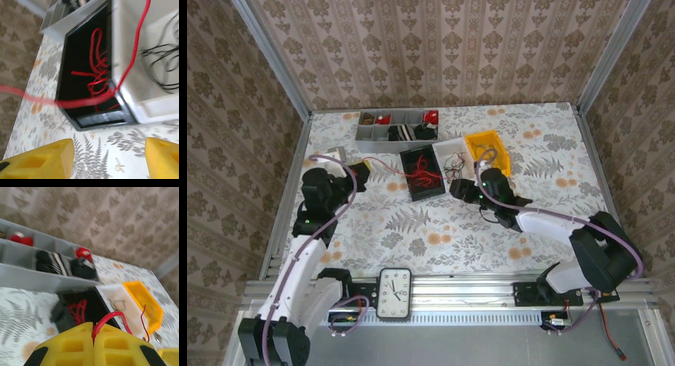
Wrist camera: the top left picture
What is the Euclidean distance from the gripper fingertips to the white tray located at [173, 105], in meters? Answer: The gap is 0.085 meters.
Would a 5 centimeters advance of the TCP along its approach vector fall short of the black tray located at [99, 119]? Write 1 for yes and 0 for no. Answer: 1
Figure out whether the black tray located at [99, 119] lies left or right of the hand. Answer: Left, judging by the image.
